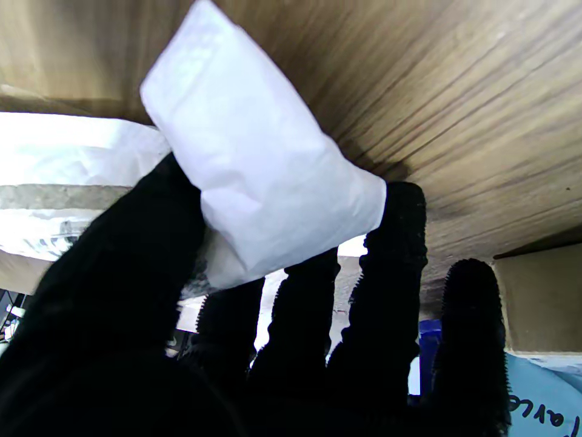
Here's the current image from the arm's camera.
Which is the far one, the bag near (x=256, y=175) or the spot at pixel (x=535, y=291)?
the spot at pixel (x=535, y=291)

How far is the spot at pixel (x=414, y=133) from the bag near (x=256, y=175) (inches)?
2.1 in

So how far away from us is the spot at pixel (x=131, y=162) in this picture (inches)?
4.5 in

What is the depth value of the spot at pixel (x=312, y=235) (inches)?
3.3 in

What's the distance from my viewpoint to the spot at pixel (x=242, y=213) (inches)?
3.0 in

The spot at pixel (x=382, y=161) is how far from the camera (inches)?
4.5 in

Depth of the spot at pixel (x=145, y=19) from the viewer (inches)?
3.2 in

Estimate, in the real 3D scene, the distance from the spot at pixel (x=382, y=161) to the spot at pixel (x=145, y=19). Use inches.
3.1 in

